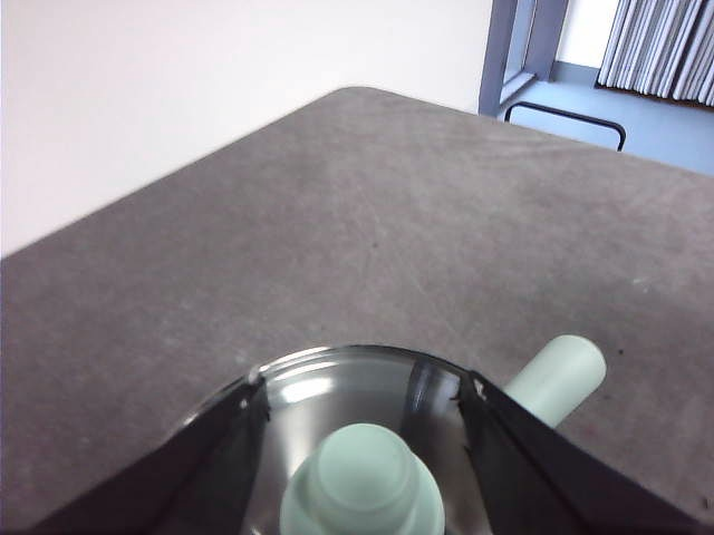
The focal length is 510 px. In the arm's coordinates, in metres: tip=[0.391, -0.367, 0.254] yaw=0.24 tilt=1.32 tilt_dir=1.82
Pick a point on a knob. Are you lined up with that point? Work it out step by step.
Knob: pixel (363, 490)
Spot straight below the gripper: (374, 473)
Error right in the image ≈ -0.003 m
Error up in the image ≈ -0.003 m
Image right, in the arm's axes = (cos(yaw), sin(yaw)) = (cos(0.24), sin(0.24)) = (0.971, 0.238)
Image up, in the arm's axes = (-sin(yaw), cos(yaw)) = (-0.238, 0.971)
Move = error right * image right + error up * image up = -0.003 * (0.971, 0.238) + (-0.003) * (-0.238, 0.971) = (-0.002, -0.004) m
New position = tip + move = (0.391, -0.367) + (-0.002, -0.004) = (0.389, -0.371) m
Distance to move = sqrt((-0.002)^2 + (-0.004)^2) = 0.004 m
Lined up (within 0.02 m)? 0.004 < 0.02, so yes
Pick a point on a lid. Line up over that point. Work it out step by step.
Lid: pixel (336, 390)
Spot straight below the gripper: (374, 473)
Error right in the image ≈ -0.018 m
Error up in the image ≈ 0.073 m
Image right, in the arm's axes = (cos(yaw), sin(yaw)) = (cos(0.24), sin(0.24)) = (0.971, 0.238)
Image up, in the arm's axes = (-sin(yaw), cos(yaw)) = (-0.238, 0.971)
Move = error right * image right + error up * image up = -0.018 * (0.971, 0.238) + 0.073 * (-0.238, 0.971) = (-0.035, 0.067) m
New position = tip + move = (0.391, -0.367) + (-0.035, 0.067) = (0.356, -0.300) m
Distance to move = sqrt((-0.035)^2 + 0.067^2) = 0.076 m
Lined up before moving (within 0.02 m)? 0.076 >= 0.02, so no
